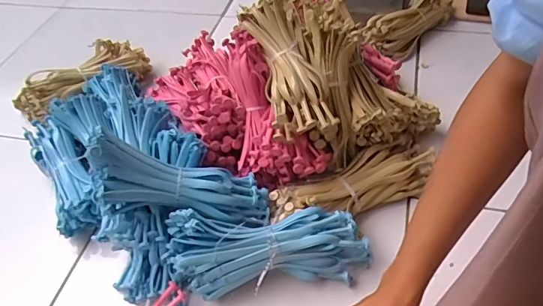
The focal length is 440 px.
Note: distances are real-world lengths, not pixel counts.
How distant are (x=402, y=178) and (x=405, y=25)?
323mm

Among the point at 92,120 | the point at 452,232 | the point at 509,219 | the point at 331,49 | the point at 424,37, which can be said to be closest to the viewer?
the point at 509,219

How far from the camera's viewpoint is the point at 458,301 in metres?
0.291

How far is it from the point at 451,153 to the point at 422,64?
1.378 feet

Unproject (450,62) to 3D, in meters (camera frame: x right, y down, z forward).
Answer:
(0.304, -0.153, 0.742)

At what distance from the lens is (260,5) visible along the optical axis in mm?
554

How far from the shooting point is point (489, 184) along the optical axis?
36.7cm

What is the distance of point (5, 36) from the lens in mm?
1277

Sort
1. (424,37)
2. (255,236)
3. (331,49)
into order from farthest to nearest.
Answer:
(424,37), (331,49), (255,236)

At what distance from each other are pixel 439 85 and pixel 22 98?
684 mm

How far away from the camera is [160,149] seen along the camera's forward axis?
0.555 metres

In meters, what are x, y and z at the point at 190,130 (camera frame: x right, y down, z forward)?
(-0.111, -0.031, 0.598)

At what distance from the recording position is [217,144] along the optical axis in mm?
578

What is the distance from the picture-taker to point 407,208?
1.843ft

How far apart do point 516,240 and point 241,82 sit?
0.421m

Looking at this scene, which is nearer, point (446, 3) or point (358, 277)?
point (358, 277)

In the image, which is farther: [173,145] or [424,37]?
[424,37]

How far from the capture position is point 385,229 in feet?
1.815

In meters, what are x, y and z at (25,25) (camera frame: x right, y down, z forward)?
(-0.691, -0.357, 1.229)

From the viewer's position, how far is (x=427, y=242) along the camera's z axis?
370 millimetres

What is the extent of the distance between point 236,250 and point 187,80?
316mm

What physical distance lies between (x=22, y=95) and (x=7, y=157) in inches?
7.42

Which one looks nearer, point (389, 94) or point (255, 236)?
point (255, 236)
